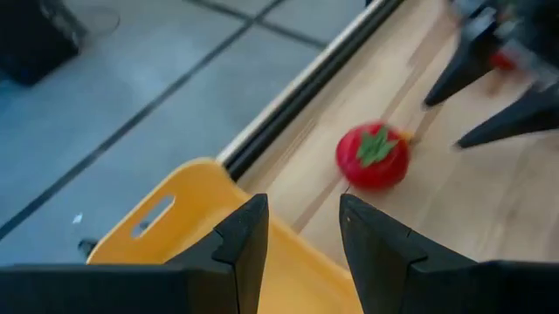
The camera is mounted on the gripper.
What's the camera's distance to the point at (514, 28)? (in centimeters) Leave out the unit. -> 23.1
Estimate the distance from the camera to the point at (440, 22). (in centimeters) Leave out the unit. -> 41.5
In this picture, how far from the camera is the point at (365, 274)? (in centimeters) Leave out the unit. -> 8.1
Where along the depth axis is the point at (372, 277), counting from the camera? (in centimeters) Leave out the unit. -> 7.6
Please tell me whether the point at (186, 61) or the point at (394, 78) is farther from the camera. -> point at (186, 61)
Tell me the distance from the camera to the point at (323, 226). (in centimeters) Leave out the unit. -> 28.4
